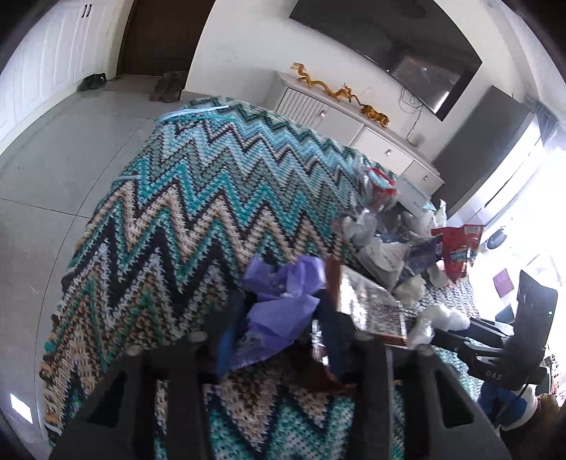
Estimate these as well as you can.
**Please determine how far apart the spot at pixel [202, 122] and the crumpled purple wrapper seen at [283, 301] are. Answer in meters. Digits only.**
0.247

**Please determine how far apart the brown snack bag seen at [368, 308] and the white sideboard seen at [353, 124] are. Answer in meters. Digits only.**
1.461

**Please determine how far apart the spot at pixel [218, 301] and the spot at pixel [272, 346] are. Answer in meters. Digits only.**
0.050

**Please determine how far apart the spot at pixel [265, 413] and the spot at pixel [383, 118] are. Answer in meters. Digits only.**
1.819

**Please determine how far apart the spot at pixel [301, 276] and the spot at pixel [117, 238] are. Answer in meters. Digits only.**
0.124

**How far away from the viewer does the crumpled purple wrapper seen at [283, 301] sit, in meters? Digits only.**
0.108

